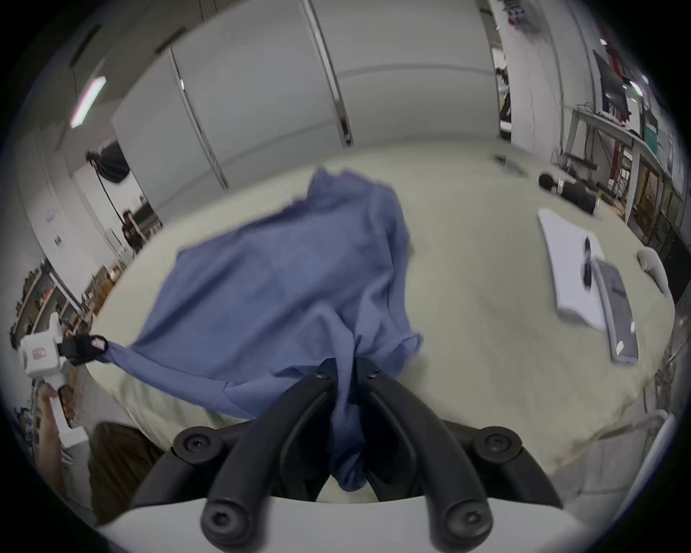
1. Can you tell how far the spot at pixel [352, 185] is from the camera? Use centimeters.
It's about 39.4 cm away.
2. Which of these is closer to the viewer: the spot at pixel [308, 153] or the spot at pixel [360, 165]?
The spot at pixel [360, 165], by the look of it.
3. So how far away from us is the spot at pixel [425, 362] in this picture? Use centimeters.
It's about 16.6 cm away.
